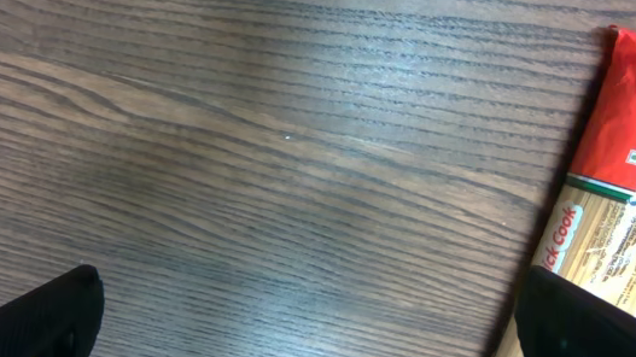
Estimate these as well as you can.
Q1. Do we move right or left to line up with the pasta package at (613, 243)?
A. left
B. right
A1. B. right

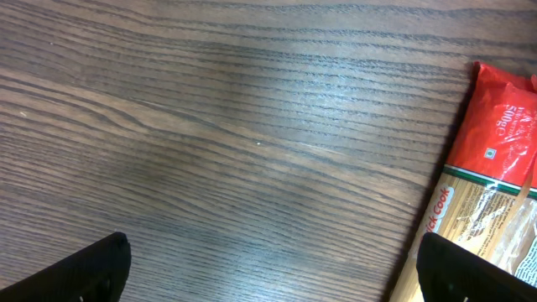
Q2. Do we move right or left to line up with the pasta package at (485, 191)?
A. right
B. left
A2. A. right

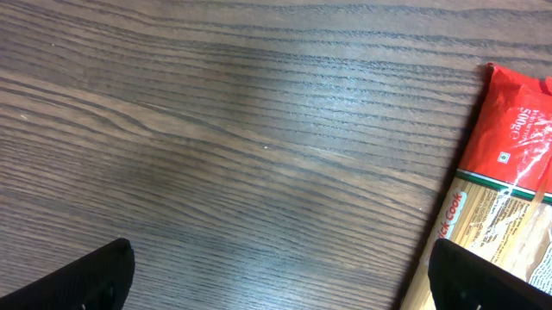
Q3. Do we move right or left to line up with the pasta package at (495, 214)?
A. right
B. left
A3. A. right

